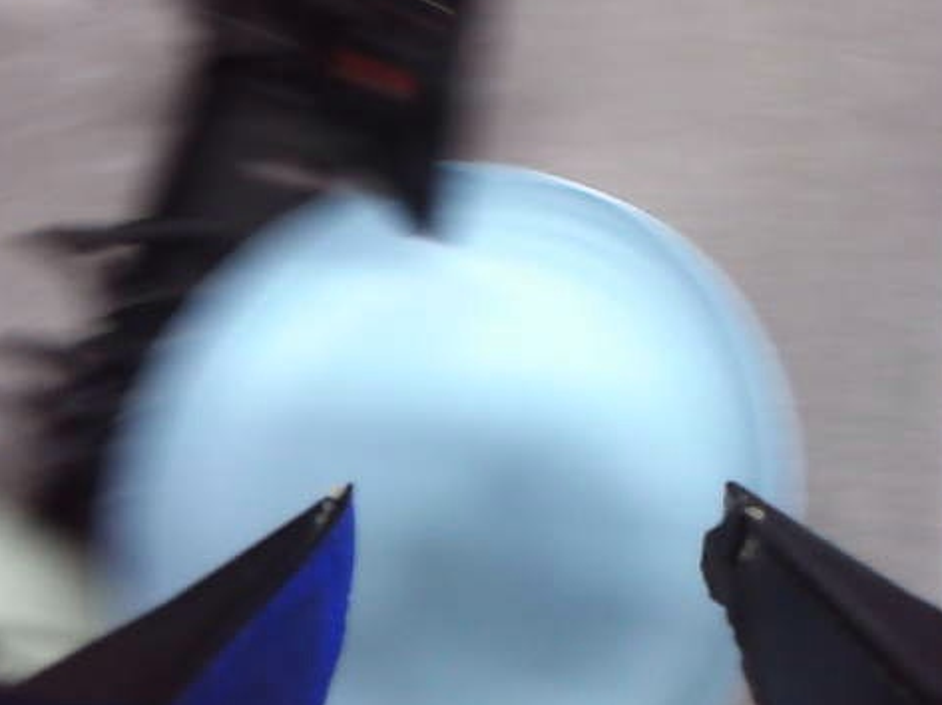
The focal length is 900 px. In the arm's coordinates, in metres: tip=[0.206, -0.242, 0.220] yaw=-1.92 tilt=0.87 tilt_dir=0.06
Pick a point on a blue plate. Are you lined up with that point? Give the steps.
Blue plate: pixel (536, 387)
Going straight down, the gripper lands at: (798, 640)
Error right in the picture ≈ -0.074 m
Error up in the picture ≈ 0.087 m
Picture right, in the arm's axes = (cos(yaw), sin(yaw)) = (cos(-1.92), sin(-1.92)) = (-0.342, -0.940)
Picture up, in the arm's axes = (-sin(yaw), cos(yaw)) = (0.940, -0.342)
Move = error right * picture right + error up * picture up = -0.074 * (-0.342, -0.940) + 0.087 * (0.940, -0.342) = (0.107, 0.040) m
Target = tip + move = (0.206, -0.242) + (0.107, 0.040) = (0.313, -0.202) m
Length of the move = sqrt(0.107^2 + 0.040^2) = 0.114 m
Lined up (within 0.02 m)? 0.114 >= 0.02, so no
